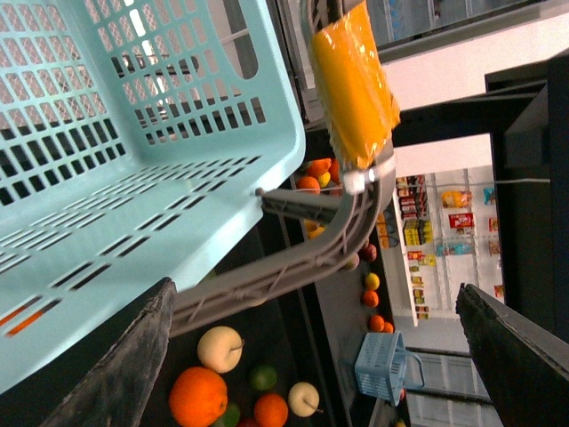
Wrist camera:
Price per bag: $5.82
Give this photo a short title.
Shopping basket in a store aisle

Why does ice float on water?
Ice is less dense than liquid water.

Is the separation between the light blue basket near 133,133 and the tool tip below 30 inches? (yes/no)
yes

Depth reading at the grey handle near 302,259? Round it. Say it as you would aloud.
six inches

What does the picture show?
A tilted view of a store shows a light blue plastic basket with a grey handle close up, an orange packet, round fruit or vegetables, and shelves of packaged goods.

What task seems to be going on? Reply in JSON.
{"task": "putting an orange packet into a shopping basket"}

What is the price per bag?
$5.82

